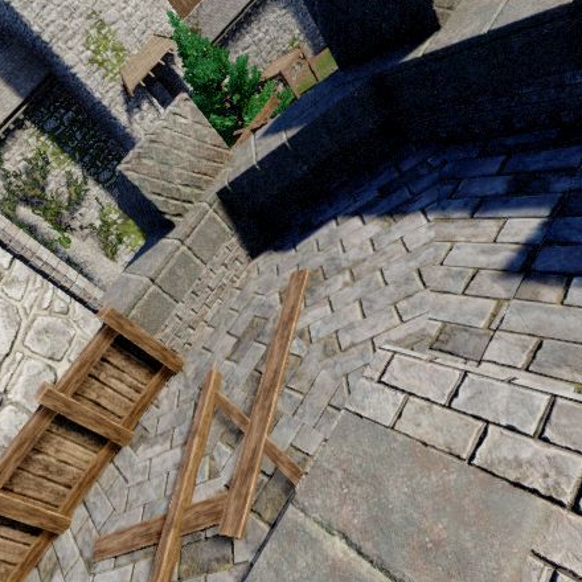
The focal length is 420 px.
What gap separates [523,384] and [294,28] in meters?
47.2

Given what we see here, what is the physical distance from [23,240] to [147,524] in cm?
709

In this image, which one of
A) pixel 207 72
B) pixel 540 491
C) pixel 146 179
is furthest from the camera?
pixel 207 72

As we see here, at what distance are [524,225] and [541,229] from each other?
0.48 ft

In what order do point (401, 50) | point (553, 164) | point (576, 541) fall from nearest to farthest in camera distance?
1. point (576, 541)
2. point (553, 164)
3. point (401, 50)

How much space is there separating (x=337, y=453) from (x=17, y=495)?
4182mm

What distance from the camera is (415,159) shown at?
5.29 m

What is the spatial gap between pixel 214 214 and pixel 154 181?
843 mm

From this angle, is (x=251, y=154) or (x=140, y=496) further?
(x=251, y=154)

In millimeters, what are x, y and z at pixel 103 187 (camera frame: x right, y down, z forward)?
(-15507, -8380, 34542)

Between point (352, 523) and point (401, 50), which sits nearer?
point (352, 523)

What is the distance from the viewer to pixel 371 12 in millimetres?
4751

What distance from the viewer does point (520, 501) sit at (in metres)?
1.56

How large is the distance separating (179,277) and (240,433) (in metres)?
2.22

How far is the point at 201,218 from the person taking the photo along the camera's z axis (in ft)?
17.8

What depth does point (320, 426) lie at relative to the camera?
3.54 meters

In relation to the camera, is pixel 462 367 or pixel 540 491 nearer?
pixel 540 491

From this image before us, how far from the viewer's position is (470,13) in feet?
14.3

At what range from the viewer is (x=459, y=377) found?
2042 mm

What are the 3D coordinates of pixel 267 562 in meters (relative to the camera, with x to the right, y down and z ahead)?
(-0.11, 1.30, 1.90)

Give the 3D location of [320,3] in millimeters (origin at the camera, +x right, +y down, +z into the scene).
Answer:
(290, -3089, 4960)

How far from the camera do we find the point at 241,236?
5869 mm

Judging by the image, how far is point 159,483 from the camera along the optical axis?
4.18 meters
